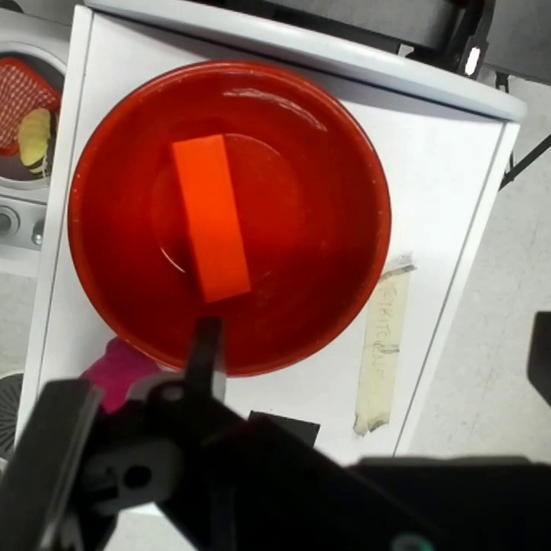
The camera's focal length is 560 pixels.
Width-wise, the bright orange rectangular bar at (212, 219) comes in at 0.029 m.
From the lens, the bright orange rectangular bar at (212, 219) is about 0.310 m away.
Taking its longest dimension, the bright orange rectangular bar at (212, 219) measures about 0.090 m.
